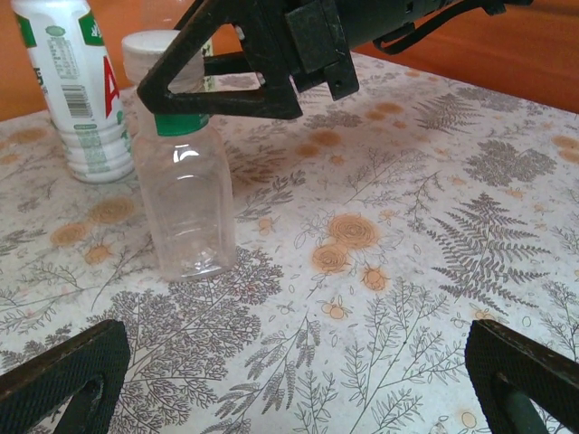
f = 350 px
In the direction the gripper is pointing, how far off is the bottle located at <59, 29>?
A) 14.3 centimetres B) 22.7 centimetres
B
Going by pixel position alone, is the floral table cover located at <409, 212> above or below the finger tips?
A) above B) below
A
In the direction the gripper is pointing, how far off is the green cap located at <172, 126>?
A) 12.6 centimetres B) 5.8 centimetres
A
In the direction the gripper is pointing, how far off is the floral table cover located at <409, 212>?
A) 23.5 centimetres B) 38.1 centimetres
A
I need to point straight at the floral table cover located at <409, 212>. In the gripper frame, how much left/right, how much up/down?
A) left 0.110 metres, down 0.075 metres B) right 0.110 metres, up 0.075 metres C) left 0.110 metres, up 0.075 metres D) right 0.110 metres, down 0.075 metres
D
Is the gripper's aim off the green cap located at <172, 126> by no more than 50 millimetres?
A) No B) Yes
A
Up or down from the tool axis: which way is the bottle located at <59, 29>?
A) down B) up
B
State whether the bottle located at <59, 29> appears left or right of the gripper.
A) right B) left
B
